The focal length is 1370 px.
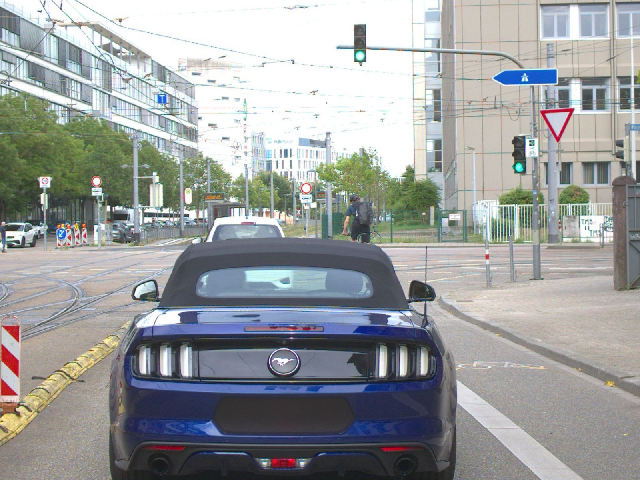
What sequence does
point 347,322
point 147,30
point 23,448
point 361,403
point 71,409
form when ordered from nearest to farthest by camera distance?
point 361,403 → point 347,322 → point 23,448 → point 71,409 → point 147,30

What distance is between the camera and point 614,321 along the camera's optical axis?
18.3 metres

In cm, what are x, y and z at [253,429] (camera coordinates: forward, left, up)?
(651, 32, -89)

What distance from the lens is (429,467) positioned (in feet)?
21.5

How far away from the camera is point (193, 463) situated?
6.61 metres

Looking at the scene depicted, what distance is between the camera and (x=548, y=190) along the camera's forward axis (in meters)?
74.3

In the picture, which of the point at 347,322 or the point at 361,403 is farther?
the point at 347,322

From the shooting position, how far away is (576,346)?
1586 cm

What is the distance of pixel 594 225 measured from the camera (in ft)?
226

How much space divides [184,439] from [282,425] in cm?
48

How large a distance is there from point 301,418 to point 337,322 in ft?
2.28

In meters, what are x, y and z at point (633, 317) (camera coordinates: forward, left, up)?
(18.75, -4.28, -1.05)

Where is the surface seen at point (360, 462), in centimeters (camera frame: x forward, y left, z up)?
(644, -19, -104)

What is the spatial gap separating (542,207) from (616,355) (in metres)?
59.9

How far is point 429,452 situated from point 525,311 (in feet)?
49.2

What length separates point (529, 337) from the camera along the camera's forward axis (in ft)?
56.2

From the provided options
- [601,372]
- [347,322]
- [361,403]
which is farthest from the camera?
[601,372]

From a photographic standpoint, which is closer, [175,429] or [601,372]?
[175,429]

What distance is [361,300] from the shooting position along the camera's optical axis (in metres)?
8.20

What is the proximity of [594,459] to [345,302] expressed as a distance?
2510 millimetres

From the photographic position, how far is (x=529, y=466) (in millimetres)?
8616

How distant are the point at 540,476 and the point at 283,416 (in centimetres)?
234

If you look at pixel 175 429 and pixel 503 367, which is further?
pixel 503 367
